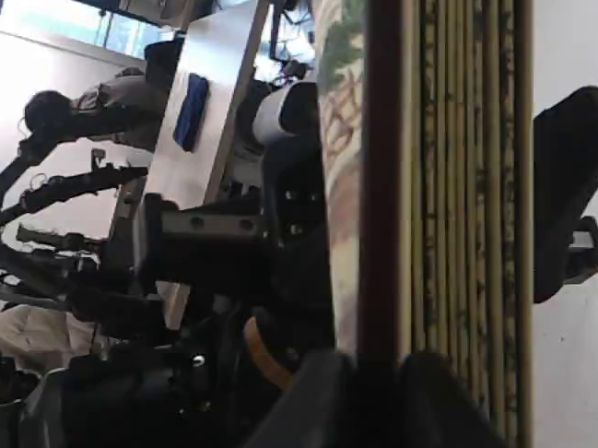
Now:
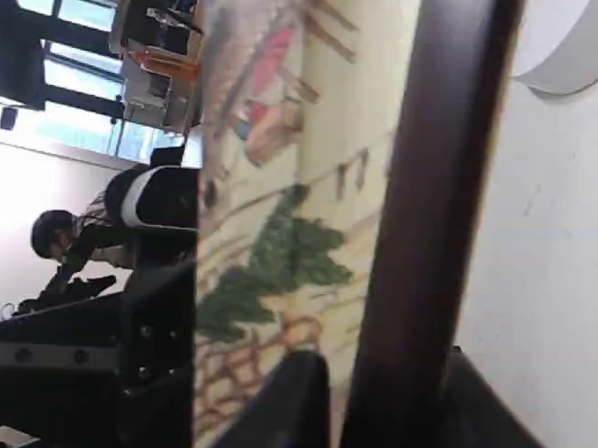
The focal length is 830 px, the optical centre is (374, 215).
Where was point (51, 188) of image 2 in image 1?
[42, 77]
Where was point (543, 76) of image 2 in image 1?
out of view
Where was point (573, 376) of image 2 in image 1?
out of view
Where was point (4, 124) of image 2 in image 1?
out of view
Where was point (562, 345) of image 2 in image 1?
out of view
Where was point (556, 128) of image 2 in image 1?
out of view
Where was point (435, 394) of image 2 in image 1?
on the gripper
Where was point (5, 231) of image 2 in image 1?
out of view
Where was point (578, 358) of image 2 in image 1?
out of view
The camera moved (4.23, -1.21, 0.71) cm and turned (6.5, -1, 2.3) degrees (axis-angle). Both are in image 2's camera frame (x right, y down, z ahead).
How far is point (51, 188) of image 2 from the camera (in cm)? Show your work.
In image 1: (42, 77)
Lens distortion: small
Corrected for the turn = (42, 77) rotated by (-6.5, 1, -2.3) degrees = (59, 186)
Shift in x = 59 - 51 = 8 px, too small to triangulate
Depth by eye ≈ 448.0 cm
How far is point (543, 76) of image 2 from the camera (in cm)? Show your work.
In image 1: out of view, so can't triangulate
Depth by eye ≈ 41.8 cm
